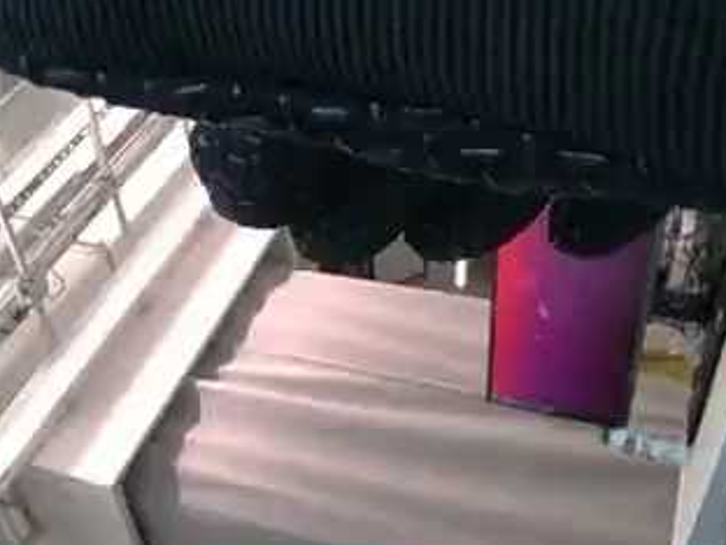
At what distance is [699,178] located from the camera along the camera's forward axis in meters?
0.067

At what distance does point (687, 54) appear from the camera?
0.207ft

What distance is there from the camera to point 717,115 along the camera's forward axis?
64 millimetres

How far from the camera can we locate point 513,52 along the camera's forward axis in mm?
67

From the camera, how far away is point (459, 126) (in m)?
0.071

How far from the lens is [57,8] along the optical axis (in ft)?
0.257

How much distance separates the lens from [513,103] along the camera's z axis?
6.9 centimetres

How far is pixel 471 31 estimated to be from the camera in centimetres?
6.7
